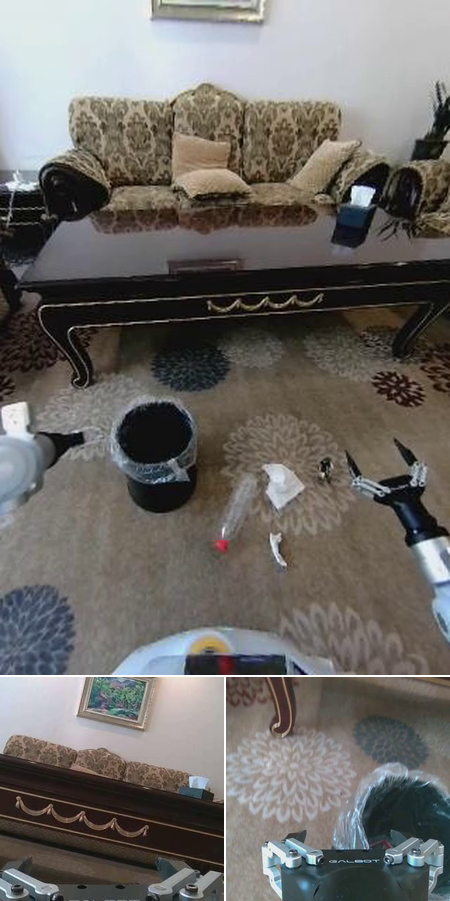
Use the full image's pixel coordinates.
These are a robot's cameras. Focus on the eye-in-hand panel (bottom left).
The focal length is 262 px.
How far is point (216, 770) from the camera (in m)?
3.026
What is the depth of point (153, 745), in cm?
304.6
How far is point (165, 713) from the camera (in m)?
3.043
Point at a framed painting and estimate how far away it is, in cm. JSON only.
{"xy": [114, 694], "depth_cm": 304.1}
